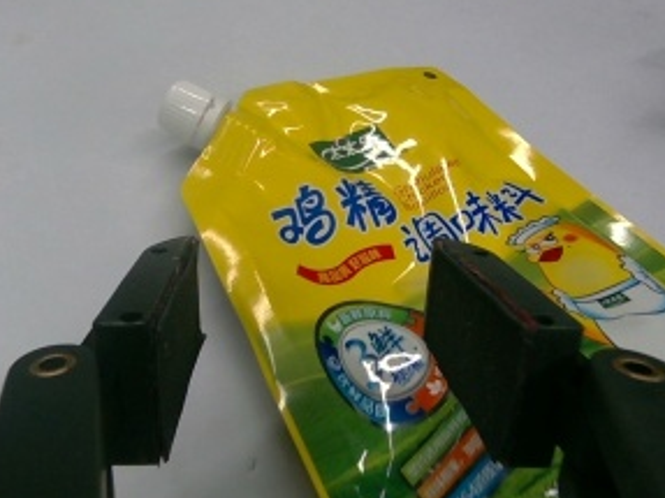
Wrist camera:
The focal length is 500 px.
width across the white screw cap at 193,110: 20 millimeters
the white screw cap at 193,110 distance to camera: 178 millimeters
